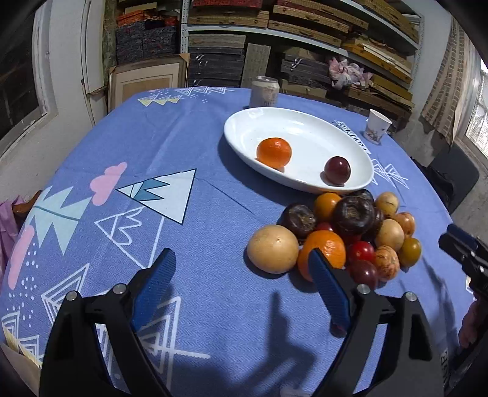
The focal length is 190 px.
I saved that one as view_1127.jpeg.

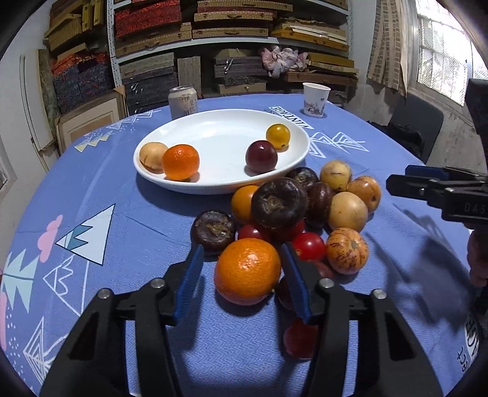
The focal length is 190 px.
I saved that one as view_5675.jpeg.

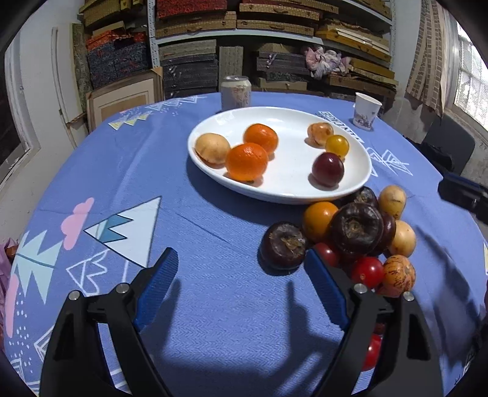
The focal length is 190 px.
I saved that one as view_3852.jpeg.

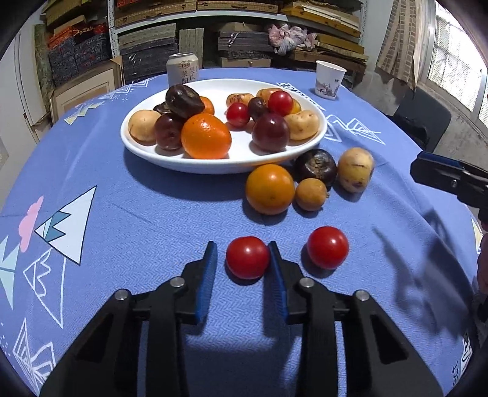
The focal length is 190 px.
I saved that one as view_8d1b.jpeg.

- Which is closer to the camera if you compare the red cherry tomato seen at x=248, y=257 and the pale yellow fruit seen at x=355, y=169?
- the red cherry tomato
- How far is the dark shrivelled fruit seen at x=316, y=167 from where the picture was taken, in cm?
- 16.5 centimeters
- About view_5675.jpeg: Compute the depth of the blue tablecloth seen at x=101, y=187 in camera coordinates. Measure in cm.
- 23.7 centimeters
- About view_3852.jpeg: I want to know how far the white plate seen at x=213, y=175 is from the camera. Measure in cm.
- 17.7 centimeters
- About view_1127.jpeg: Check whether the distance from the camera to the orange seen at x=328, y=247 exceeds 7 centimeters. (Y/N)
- Y
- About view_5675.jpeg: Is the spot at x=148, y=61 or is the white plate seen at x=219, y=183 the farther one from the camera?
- the spot at x=148, y=61
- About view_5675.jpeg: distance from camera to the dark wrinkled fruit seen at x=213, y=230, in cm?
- 15.2 centimeters
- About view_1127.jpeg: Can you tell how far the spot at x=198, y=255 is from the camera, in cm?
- 16.8 centimeters
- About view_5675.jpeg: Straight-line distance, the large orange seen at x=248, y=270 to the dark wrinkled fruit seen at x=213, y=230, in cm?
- 5.6 centimeters
